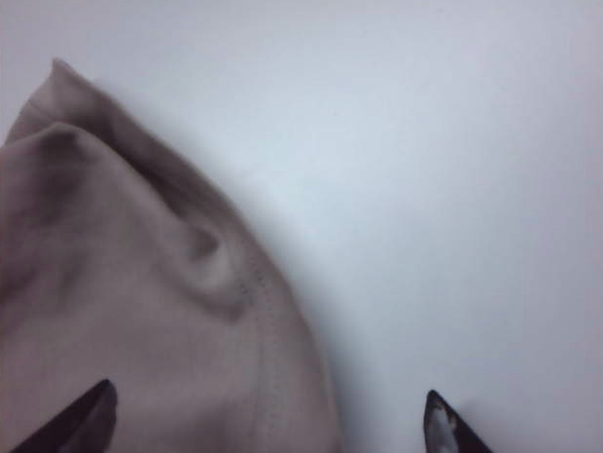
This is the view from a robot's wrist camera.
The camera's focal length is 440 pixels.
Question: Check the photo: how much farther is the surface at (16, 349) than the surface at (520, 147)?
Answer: The surface at (16, 349) is 4.5 cm farther back.

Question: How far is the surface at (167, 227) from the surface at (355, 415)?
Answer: approx 8.4 cm

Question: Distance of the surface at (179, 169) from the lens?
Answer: I'd estimate 15.2 cm.

